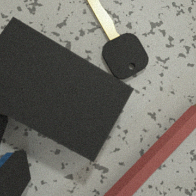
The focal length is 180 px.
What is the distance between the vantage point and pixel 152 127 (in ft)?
0.334

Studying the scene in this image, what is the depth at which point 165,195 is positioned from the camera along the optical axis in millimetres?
98

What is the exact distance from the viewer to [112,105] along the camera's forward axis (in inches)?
3.19

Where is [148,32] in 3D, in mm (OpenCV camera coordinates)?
(31, -40, 107)

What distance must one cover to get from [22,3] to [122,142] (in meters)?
0.095

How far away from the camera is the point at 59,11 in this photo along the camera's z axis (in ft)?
0.344

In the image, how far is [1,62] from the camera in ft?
0.262

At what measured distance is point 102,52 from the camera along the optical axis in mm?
103

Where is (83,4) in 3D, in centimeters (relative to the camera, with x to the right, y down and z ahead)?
(-0.8, -5.5, 10.6)

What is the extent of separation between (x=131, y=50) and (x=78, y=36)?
0.032 meters

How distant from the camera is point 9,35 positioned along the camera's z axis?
0.081m

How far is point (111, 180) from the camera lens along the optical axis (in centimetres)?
9.8

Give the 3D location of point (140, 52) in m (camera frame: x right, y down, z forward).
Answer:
(0.025, -0.027, 0.102)

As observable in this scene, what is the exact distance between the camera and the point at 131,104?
0.102 m
